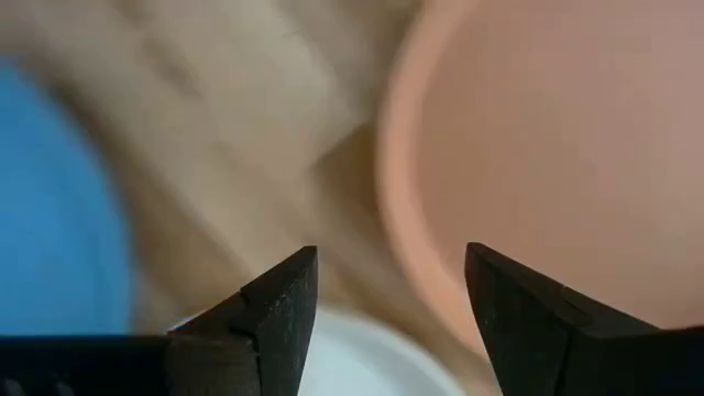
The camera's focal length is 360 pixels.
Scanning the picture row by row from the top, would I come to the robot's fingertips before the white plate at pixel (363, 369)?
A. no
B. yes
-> B
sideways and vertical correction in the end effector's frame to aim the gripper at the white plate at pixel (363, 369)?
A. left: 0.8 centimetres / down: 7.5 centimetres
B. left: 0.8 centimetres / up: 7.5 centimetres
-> A
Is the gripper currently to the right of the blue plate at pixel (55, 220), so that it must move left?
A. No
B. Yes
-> B
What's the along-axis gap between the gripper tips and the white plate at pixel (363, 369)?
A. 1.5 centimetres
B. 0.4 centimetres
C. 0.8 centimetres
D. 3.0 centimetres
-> D
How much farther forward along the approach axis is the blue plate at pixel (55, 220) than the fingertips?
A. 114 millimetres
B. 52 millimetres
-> B
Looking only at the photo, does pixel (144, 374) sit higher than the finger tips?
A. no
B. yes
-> A
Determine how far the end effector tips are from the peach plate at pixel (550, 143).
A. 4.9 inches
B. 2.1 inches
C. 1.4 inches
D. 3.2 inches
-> D
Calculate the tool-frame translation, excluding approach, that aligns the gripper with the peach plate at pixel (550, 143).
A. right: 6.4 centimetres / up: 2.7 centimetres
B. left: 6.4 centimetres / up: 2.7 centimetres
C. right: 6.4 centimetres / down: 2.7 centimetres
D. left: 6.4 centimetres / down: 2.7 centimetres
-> A
